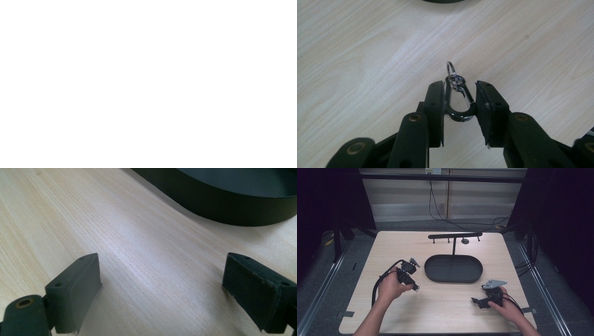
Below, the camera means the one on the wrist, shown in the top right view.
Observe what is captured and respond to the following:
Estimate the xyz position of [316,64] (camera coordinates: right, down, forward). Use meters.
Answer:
(-0.136, -0.020, 0.159)

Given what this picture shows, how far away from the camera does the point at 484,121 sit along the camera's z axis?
8.7cm

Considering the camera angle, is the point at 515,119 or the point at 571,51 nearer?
the point at 515,119

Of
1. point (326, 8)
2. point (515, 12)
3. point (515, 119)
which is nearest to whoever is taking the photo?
point (515, 119)

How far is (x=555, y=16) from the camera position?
18.9 cm

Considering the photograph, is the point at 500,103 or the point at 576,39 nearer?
the point at 500,103

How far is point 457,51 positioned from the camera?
0.177 metres

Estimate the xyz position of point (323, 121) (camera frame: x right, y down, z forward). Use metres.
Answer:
(-0.131, 0.040, 0.162)

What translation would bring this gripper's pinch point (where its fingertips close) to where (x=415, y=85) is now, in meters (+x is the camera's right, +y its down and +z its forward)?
(-0.043, -0.006, 0.059)

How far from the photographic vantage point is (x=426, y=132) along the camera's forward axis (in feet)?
0.203

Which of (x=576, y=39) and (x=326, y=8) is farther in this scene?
(x=576, y=39)

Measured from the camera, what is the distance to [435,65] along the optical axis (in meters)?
0.174

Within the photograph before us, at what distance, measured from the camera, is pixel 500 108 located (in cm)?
7.5

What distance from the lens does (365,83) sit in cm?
16.6

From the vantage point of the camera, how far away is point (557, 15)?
0.622 feet

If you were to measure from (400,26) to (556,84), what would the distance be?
0.671 feet

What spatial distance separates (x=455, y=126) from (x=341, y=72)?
0.460 ft

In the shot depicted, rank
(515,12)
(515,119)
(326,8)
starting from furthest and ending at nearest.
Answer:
(515,12), (326,8), (515,119)

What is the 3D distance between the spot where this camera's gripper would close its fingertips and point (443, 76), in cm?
6.6

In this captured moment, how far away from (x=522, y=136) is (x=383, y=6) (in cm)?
17.8

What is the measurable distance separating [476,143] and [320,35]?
0.693 ft

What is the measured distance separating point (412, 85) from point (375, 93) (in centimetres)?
4.1

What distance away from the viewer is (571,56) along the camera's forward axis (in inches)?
7.67

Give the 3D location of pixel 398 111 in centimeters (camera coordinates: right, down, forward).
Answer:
(-5.4, 3.1, 17.2)

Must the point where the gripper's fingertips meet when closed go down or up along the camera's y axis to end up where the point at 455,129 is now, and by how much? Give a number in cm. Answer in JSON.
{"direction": "down", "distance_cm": 4.7}

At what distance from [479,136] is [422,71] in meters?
0.103

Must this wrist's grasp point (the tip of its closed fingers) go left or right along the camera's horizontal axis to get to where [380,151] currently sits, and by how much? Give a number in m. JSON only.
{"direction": "left", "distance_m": 0.036}
